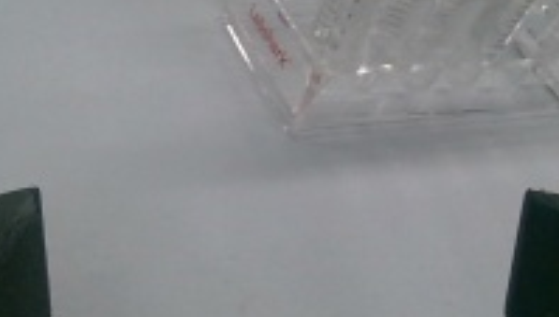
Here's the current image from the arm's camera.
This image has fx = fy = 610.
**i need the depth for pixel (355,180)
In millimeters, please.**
Approx. 233 millimeters.

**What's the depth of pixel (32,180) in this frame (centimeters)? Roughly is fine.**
Approx. 19 centimeters.

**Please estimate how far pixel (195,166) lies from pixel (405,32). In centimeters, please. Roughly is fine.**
Approx. 9 centimeters.

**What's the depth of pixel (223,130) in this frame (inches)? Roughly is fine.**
Approx. 9 inches.

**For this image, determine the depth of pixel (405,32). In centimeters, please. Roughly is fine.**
Approx. 24 centimeters.

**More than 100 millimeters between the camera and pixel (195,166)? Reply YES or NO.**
YES.

